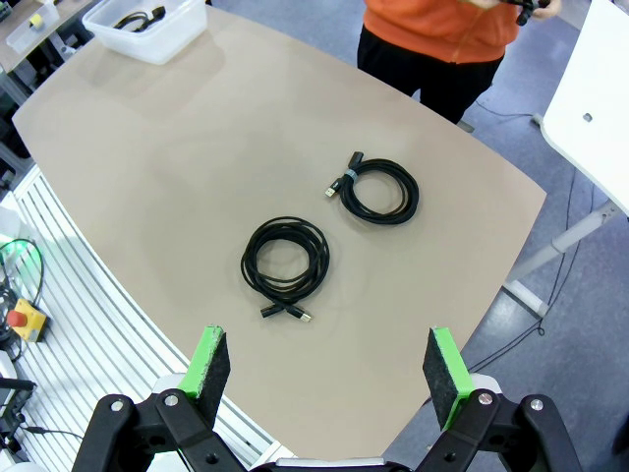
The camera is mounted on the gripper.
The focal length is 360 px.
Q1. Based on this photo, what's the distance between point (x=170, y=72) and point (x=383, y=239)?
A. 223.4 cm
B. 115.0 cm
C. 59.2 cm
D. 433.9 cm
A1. C

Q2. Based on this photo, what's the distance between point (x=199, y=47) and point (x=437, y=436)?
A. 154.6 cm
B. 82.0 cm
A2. A

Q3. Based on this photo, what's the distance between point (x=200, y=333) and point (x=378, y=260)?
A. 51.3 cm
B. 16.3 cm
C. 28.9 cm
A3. C

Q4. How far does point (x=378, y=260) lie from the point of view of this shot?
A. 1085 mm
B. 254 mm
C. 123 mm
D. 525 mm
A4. D

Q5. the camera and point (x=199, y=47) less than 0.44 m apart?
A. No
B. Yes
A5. A

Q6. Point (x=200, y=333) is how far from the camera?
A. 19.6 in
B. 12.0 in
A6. A

